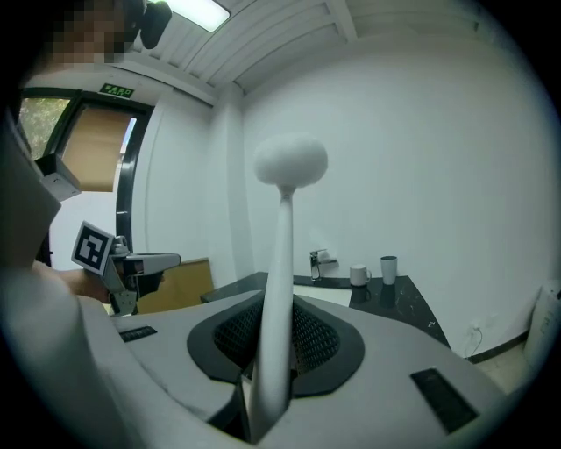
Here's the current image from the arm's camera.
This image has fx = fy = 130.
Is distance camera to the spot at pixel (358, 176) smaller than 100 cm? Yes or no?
Yes.

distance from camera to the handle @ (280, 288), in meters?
Depth: 0.099 m.

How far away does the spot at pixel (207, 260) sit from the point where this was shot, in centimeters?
Maybe 120.1 cm.

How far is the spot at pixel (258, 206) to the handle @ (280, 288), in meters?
It's about 1.100 m.

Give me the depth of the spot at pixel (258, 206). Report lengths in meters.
Estimated at 1.161 m.

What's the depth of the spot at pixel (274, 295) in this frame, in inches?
Maybe 3.8 in.

